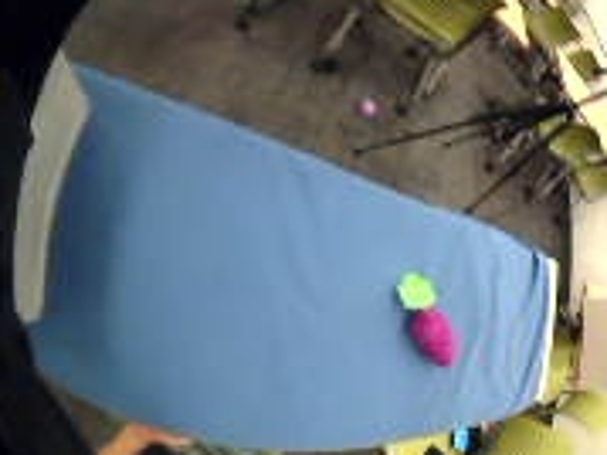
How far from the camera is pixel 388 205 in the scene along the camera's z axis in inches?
16.88

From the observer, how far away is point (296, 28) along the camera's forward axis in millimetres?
1311

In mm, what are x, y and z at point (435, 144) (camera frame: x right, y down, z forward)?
(797, -550, 1432)

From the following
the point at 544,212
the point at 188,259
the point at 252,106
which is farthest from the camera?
the point at 544,212

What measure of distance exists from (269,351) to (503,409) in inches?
23.70

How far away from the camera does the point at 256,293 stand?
1.154 ft

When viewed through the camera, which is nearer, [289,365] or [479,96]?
[289,365]

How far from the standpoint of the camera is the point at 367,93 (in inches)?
53.57

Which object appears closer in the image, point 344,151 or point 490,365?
point 490,365

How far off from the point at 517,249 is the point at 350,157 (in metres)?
0.92

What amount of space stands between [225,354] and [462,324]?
0.44m

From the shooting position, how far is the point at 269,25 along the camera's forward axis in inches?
50.08

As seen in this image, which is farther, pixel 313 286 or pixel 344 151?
pixel 344 151

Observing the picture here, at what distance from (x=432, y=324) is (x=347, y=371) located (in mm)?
156

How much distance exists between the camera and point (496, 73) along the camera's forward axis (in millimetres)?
1803

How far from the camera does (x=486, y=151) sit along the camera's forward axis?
1.55 m

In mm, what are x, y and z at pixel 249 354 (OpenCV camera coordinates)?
(-82, 166, 333)

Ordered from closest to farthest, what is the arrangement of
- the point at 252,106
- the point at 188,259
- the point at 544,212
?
the point at 188,259 → the point at 252,106 → the point at 544,212

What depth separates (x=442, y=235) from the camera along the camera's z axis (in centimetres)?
45.0

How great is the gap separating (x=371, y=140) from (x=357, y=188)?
1016 millimetres

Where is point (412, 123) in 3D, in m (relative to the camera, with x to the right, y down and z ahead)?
(0.617, -0.650, 1.408)

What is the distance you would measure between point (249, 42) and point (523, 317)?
66.63 inches

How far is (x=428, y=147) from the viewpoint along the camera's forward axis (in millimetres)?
1410
